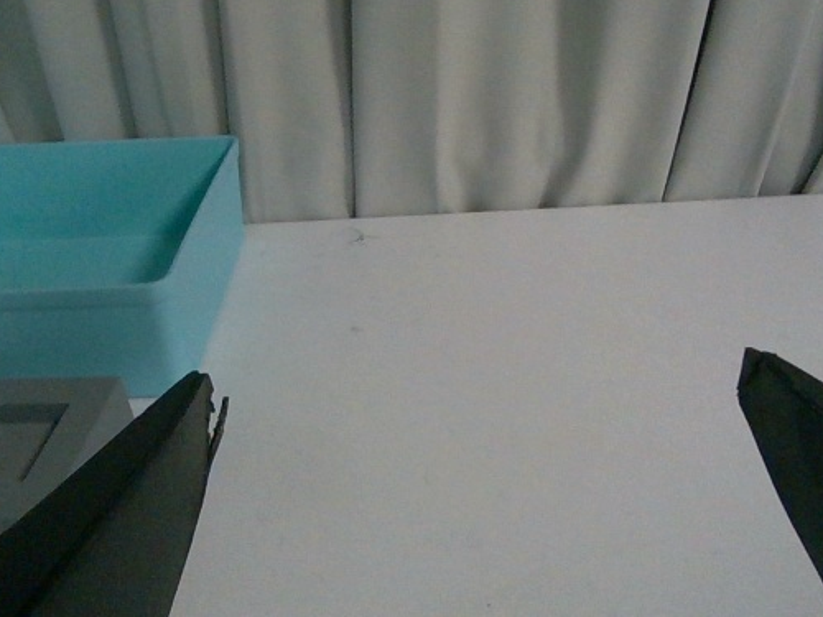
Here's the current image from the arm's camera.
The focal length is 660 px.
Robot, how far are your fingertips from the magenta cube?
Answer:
I can't find the magenta cube in this picture.
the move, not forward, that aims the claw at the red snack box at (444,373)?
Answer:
I can't see the red snack box here.
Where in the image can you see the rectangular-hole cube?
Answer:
(4,476)
